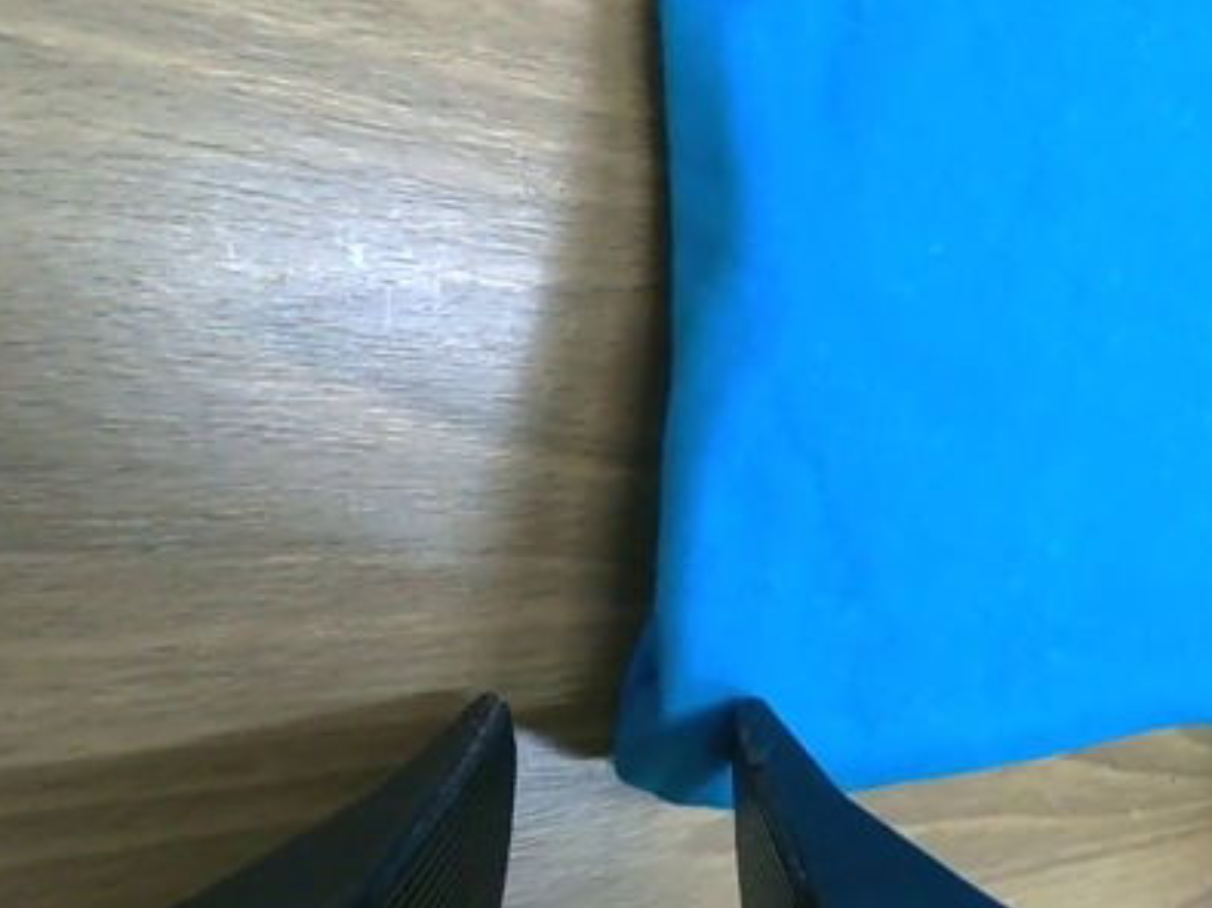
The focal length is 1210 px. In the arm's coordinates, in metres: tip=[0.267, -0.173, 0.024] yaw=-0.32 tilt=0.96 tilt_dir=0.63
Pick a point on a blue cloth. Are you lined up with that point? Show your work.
Blue cloth: pixel (1050, 118)
Going straight down, the gripper lands at: (560, 711)
Error right in the image ≈ 0.079 m
Error up in the image ≈ 0.082 m
Image right, in the arm's axes = (cos(yaw), sin(yaw)) = (cos(-0.32), sin(-0.32)) = (0.949, -0.315)
Image up, in the arm's axes = (-sin(yaw), cos(yaw)) = (0.315, 0.949)
Move = error right · image right + error up · image up = 0.079 · (0.949, -0.315) + 0.082 · (0.315, 0.949) = (0.101, 0.053) m
New position = tip + move = (0.267, -0.173) + (0.101, 0.053) = (0.368, -0.120) m
Length of the move = √(0.101² + 0.053²) = 0.114 m
Lined up (within 0.02 m)? 0.114 ≥ 0.02, so no
